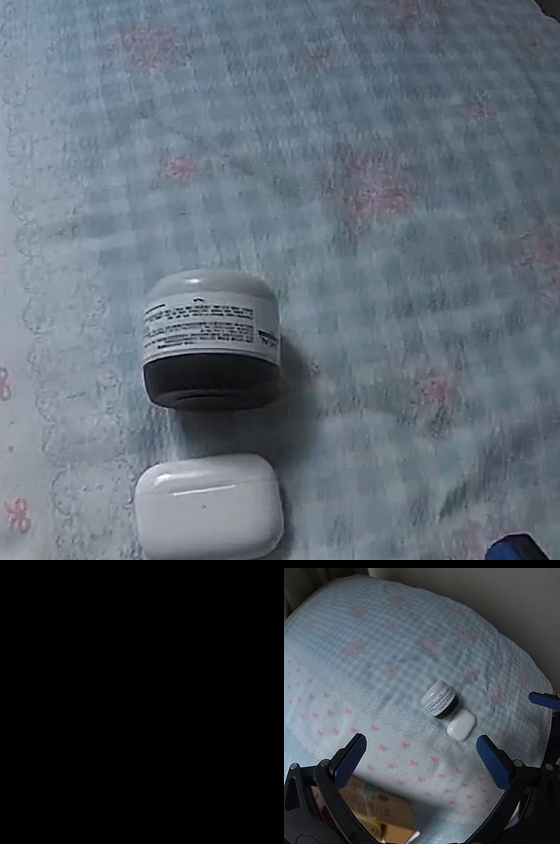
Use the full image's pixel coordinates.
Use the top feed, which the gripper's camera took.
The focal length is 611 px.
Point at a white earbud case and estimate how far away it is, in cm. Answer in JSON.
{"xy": [209, 509], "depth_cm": 23.5}
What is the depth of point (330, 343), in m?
0.27
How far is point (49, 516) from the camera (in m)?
0.25
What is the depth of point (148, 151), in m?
0.30
